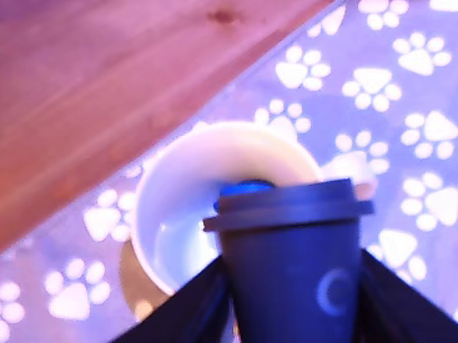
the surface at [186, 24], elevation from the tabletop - 0.0 in.
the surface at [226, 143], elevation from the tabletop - 2.7 in.
